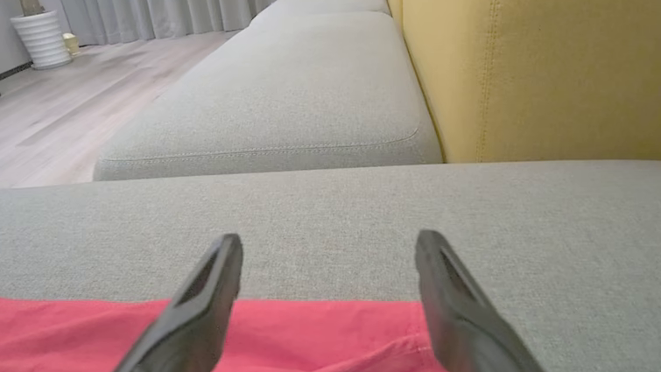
I'd like the distance from the camera to the spot at (53, 51). No need to be exact. Seen from the camera, the spot at (53, 51) lies at a depth of 316 cm.
How far away does the spot at (316, 163) sit from the point where this was shot? No need to be exact. From the viewpoint of this photo, the spot at (316, 163) is 63 cm away.
In this picture, how far from the camera is the spot at (556, 154)? No need to be exact. Relative to the camera, the spot at (556, 154) sits at a depth of 55 cm.
Depth check: is the spot at (583, 227) in front of the spot at (185, 29) from the camera's point of view? Yes.
Range to the spot at (537, 28)? No need to be exact. Along the camera's viewing axis, the spot at (537, 28) is 49 cm out.
From the spot at (583, 227), how far is the spot at (316, 163)? No need to be exact. The segment joining the spot at (583, 227) and the spot at (316, 163) has a length of 37 cm.
What depth would a depth sensor at the camera report for the spot at (163, 65)? No need to be exact. Looking through the camera, the spot at (163, 65) is about 284 cm away.
How long would a straight line from the spot at (556, 154) to the spot at (185, 29) be? No need to be exact. The straight-line distance between the spot at (556, 154) and the spot at (185, 29) is 383 cm.
